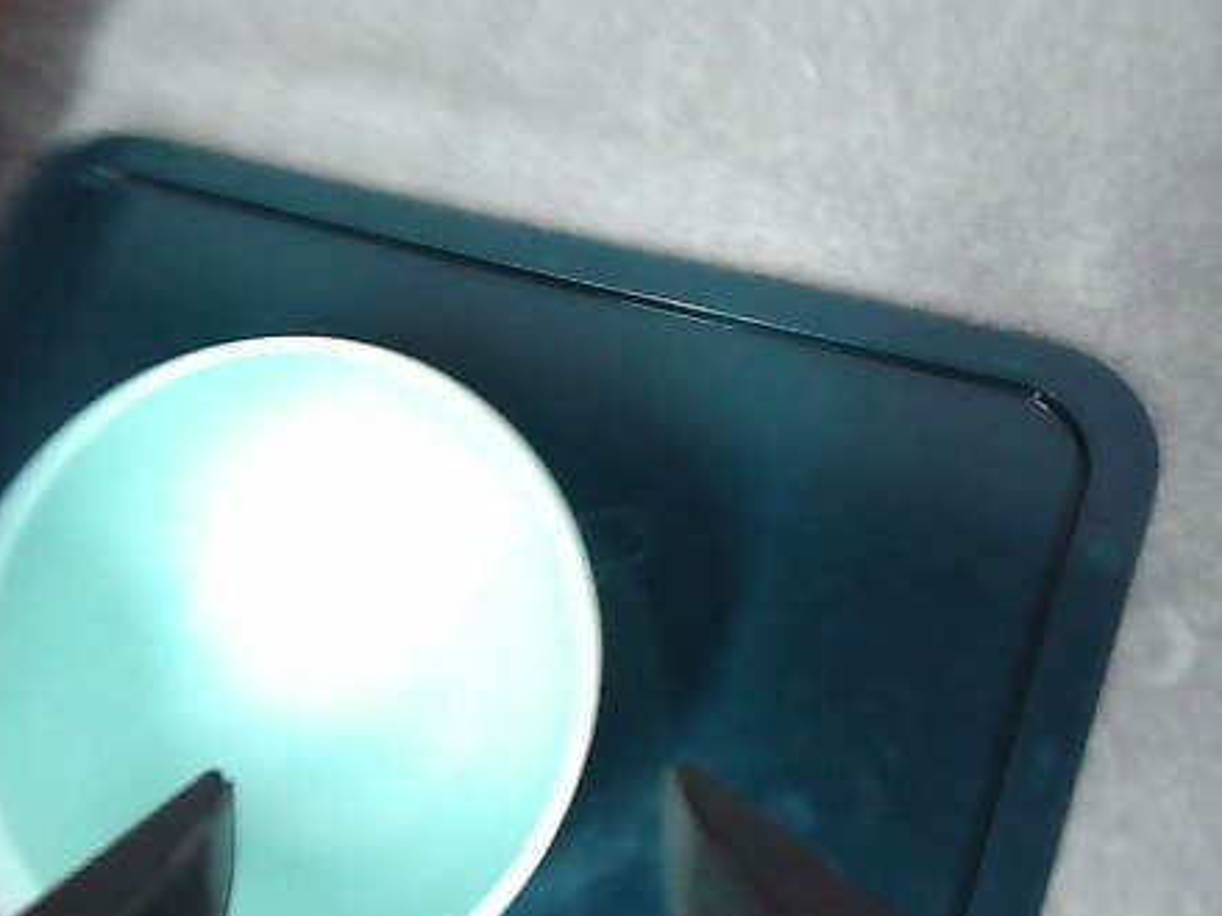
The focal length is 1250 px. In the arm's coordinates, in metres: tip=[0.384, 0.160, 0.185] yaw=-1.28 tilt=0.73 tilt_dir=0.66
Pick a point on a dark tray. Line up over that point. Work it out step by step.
Dark tray: at (861, 513)
Where the gripper would land: (659, 859)
Offset right in the image ≈ 0.044 m
Offset up in the image ≈ 0.068 m
Image right, in the arm's axes = (cos(yaw), sin(yaw)) = (cos(-1.28), sin(-1.28)) = (0.287, -0.958)
Image up, in the arm's axes = (-sin(yaw), cos(yaw)) = (0.958, 0.287)
Move = offset right × image right + offset up × image up = 0.044 × (0.287, -0.958) + 0.068 × (0.958, 0.287) = (0.078, -0.023) m
Goal = tip + move = (0.384, 0.160) + (0.078, -0.023) = (0.462, 0.137) m
Length of the move = √(0.078² + (-0.023)²) = 0.081 m
Lined up before the move (within 0.02 m)? 0.081 ≥ 0.02, so no
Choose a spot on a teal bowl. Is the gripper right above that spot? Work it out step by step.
Teal bowl: at (288, 566)
Where the gripper would land: (659, 859)
Offset right in the image ≈ -0.078 m
Offset up in the image ≈ 0.062 m
Image right, in the arm's axes = (cos(yaw), sin(yaw)) = (cos(-1.28), sin(-1.28)) = (0.287, -0.958)
Image up, in the arm's axes = (-sin(yaw), cos(yaw)) = (0.958, 0.287)
Move = offset right × image right + offset up × image up = -0.078 × (0.287, -0.958) + 0.062 × (0.958, 0.287) = (0.037, 0.093) m
Goal = tip + move = (0.384, 0.160) + (0.037, 0.093) = (0.421, 0.253) m
Length of the move = √(0.037² + 0.093²) = 0.100 m
Lined up (within 0.02 m)? 0.100 ≥ 0.02, so no
